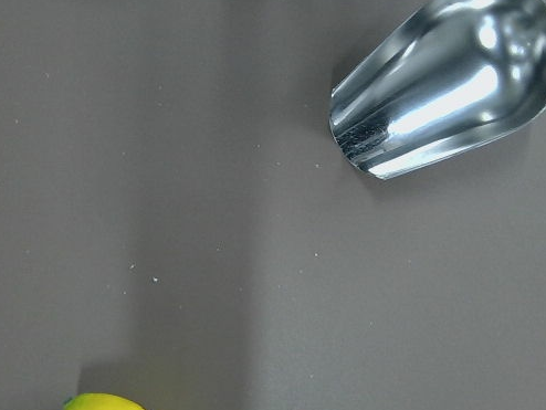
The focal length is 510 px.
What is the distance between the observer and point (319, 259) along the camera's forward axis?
0.362 metres

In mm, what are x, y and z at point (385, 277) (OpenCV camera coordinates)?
(78, 51, 359)

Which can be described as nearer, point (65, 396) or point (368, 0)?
point (368, 0)

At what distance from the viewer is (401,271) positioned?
358 millimetres

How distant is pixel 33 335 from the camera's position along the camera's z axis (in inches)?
15.02

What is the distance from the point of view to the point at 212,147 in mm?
365

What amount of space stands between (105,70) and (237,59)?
9.6cm

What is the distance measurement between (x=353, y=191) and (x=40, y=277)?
23.8cm

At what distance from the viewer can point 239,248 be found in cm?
36.6

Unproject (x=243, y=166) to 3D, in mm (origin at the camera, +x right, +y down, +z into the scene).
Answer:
(-21, -28, 364)

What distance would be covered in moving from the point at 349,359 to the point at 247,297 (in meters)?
0.085

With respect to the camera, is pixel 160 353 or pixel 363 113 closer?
pixel 363 113

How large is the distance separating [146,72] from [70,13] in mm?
71

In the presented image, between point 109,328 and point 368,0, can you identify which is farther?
point 109,328

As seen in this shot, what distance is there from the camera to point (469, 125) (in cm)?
32.5

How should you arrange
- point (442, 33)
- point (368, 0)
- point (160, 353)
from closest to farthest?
1. point (442, 33)
2. point (368, 0)
3. point (160, 353)

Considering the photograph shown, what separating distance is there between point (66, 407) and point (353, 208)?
239 mm

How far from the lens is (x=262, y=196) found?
363 millimetres

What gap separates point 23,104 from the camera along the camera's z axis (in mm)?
374

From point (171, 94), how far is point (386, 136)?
154 mm

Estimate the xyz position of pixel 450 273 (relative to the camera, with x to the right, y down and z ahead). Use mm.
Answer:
(123, 47, 355)

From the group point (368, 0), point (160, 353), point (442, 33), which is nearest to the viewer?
point (442, 33)

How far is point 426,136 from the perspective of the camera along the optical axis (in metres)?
0.332
